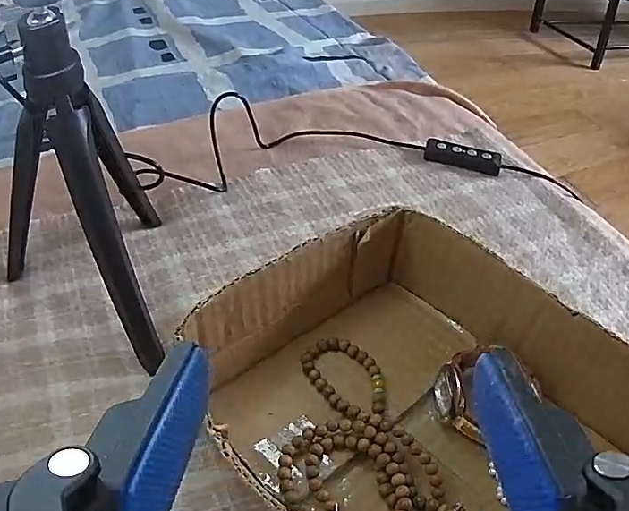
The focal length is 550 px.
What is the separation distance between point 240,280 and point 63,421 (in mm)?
130

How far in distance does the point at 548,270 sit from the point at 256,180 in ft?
0.78

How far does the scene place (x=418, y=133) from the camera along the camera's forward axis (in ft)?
1.69

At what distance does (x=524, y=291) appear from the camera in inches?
11.29

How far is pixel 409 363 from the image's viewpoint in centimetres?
30.9

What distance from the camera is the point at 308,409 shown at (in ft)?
0.93

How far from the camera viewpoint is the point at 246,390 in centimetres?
29.2

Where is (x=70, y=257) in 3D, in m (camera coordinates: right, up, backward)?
(-0.174, -0.003, -0.367)

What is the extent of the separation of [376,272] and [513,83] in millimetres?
1279

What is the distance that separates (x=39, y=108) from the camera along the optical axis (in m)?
0.25

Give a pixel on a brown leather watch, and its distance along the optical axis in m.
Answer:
(452,394), 0.274 m

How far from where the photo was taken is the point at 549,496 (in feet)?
0.24

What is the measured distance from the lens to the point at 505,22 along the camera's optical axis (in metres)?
1.81

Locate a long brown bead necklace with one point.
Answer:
(380,447)

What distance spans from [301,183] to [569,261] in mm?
219

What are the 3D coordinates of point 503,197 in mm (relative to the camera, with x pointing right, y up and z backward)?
(157, 47, -440)

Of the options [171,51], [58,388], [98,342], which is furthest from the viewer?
[171,51]

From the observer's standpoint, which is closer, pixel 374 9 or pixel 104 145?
pixel 104 145

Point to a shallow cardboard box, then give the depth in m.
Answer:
(514, 282), 0.290 m

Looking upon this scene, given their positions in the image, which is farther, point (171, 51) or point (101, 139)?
point (171, 51)

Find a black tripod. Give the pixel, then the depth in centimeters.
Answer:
[67, 152], 25.6 centimeters
